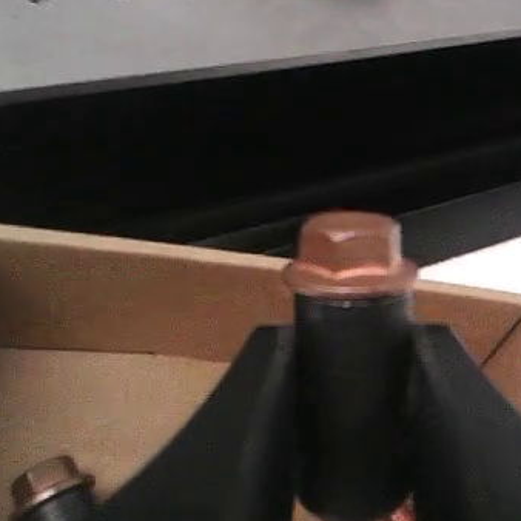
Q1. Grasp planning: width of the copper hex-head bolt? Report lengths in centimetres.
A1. 1.5 centimeters.

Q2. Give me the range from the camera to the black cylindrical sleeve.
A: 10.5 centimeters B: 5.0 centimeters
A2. A: 10.5 centimeters

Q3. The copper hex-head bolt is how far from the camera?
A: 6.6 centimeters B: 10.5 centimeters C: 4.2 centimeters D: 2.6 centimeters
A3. B: 10.5 centimeters

